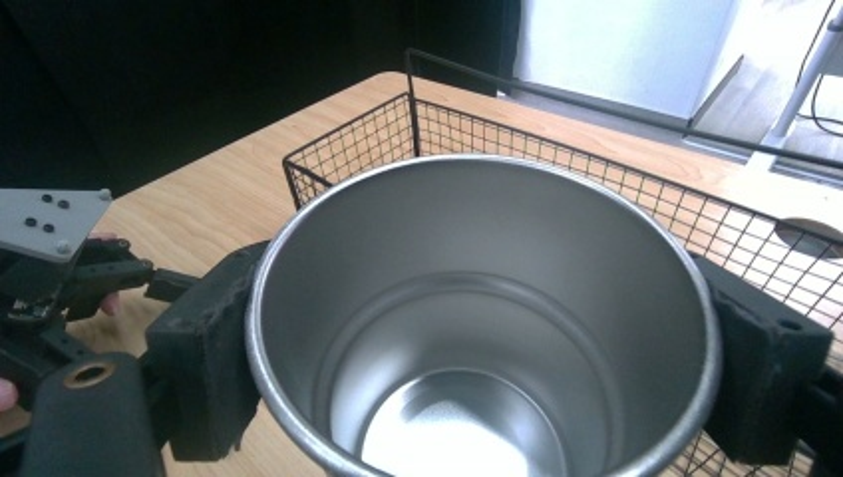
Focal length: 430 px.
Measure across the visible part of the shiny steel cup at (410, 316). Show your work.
Physical size ≈ 7.6 cm
Edges: (247, 318), (712, 313)
Size in pixels = sqrt((712 - 247)^2 + (318 - 313)^2) = 465 px
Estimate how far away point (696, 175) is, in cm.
41.3
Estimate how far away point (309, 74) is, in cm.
137.3
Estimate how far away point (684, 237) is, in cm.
35.1
